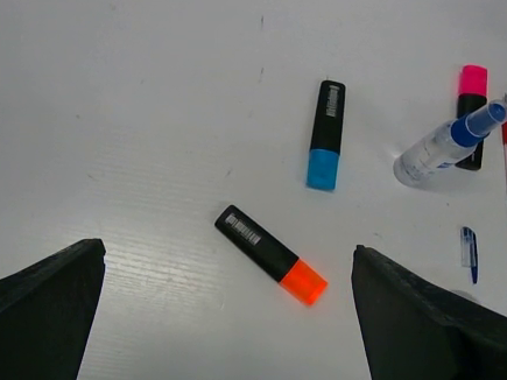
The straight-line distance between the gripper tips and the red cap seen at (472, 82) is 39 centimetres.
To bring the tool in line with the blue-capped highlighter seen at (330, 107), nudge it right.
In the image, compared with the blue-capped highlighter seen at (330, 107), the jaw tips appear lower.
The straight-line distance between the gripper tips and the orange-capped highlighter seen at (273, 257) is 23 centimetres.
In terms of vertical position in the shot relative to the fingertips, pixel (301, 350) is further down.
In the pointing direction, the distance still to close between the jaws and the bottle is 17 centimetres.
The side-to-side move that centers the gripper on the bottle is 16 centimetres right.
